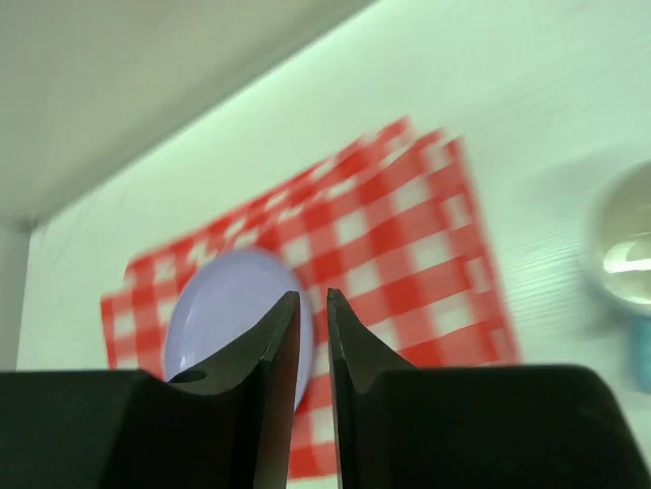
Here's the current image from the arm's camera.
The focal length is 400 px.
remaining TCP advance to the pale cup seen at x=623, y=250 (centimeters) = 9.2
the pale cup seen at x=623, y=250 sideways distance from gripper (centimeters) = right 20.9
